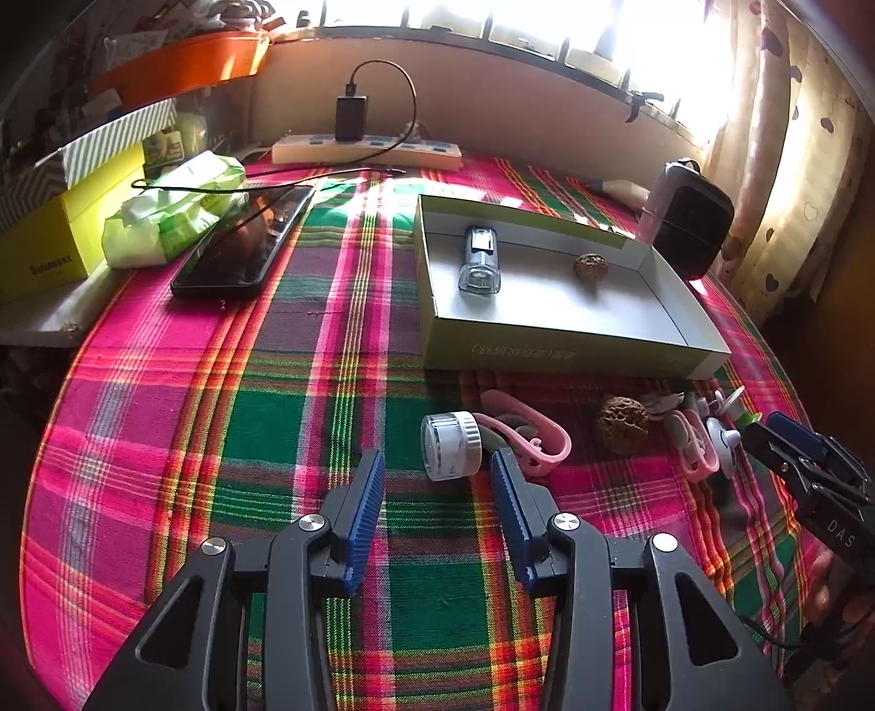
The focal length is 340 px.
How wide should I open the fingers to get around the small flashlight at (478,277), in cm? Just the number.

2.2

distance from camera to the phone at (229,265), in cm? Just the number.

18.9

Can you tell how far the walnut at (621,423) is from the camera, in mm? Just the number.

146

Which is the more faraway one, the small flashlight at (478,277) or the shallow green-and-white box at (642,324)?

shallow green-and-white box

